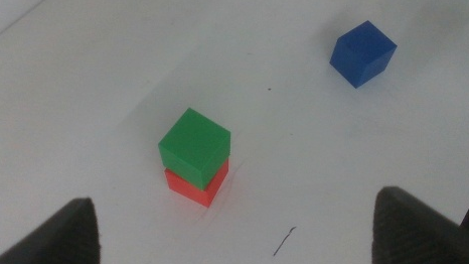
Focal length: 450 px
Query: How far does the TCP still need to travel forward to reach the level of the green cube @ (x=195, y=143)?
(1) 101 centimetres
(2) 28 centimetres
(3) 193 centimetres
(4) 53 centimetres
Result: 2
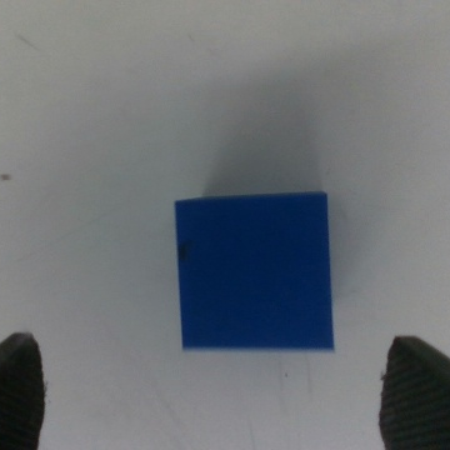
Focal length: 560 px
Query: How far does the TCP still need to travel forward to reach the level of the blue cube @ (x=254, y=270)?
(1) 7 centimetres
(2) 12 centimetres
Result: 1
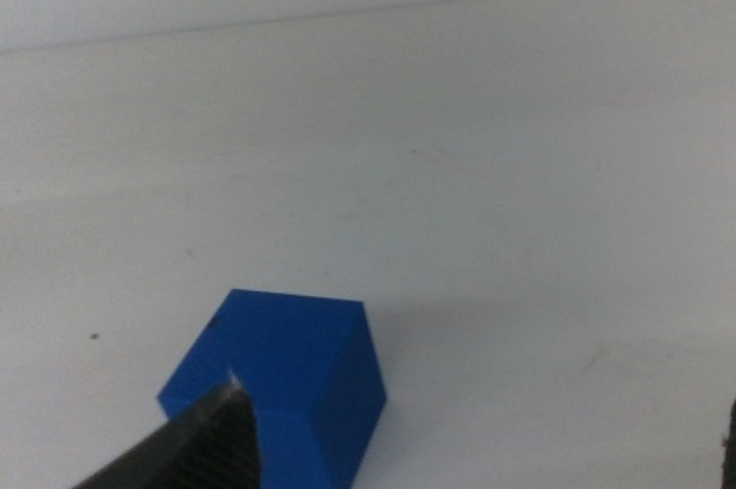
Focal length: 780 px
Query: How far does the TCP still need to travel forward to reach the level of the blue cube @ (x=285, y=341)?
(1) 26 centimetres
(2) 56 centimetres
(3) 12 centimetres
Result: 3
